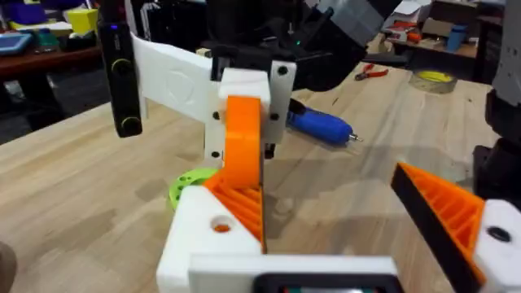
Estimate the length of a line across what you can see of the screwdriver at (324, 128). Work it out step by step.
True size ≈ 4.5 cm
Edge pixels: (320, 139), (330, 115)
Size in pixels = sqrt((330 - 320)^2 + (139 - 115)^2) = 26 px
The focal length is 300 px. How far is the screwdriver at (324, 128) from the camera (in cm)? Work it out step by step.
Depth = focal length * true size / size in pixels = 300 * 4.5 / 26 = 51.9 cm
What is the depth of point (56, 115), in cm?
140.3
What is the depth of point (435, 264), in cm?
33.0
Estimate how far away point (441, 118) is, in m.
0.627
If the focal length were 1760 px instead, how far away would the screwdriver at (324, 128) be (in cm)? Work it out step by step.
Depth = focal length * true size / size in pixels = 1760 * 4.5 / 26 = 304.6 cm
